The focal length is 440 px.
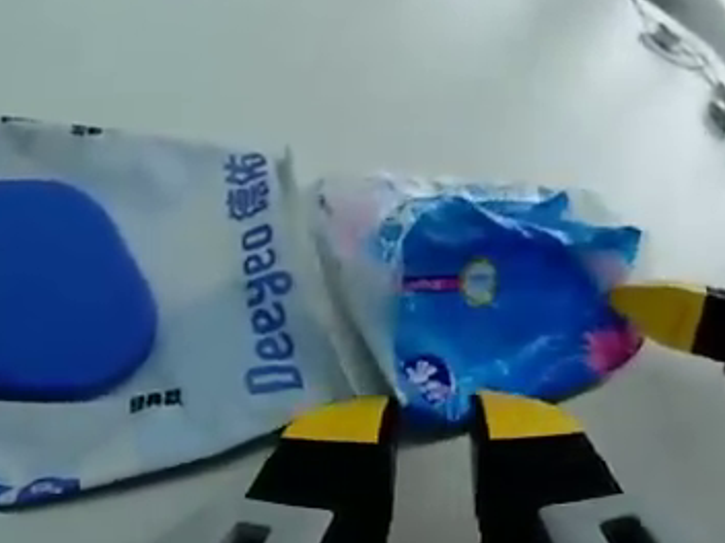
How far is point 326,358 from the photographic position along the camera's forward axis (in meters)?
0.122

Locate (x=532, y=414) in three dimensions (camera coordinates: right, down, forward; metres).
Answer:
(0.041, 0.037, 0.099)

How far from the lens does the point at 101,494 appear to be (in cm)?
10.2

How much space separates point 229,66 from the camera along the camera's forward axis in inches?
7.81

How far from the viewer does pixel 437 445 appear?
14.4 centimetres

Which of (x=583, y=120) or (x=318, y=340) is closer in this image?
(x=318, y=340)

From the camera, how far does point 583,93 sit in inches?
12.61

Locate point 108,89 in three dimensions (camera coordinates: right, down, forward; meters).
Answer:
(-0.123, -0.079, 0.168)

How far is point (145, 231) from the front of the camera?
133 mm

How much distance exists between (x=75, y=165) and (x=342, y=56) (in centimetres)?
16.4

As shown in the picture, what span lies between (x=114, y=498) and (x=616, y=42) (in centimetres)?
66.7

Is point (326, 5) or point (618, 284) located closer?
point (618, 284)

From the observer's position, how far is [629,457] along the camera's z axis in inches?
6.38

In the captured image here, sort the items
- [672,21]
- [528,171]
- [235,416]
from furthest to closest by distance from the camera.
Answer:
[672,21] > [528,171] > [235,416]

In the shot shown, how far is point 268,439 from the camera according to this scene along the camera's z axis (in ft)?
0.415

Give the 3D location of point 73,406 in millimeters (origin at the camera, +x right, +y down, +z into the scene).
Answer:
(-88, 43, 106)

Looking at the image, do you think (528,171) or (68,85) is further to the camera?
(528,171)

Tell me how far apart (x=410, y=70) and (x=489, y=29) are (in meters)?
0.134

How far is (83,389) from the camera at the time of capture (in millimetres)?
106

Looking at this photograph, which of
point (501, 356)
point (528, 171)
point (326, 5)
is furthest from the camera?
point (326, 5)

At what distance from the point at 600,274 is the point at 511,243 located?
51mm

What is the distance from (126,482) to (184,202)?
95 millimetres

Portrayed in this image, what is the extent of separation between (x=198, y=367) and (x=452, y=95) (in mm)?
212
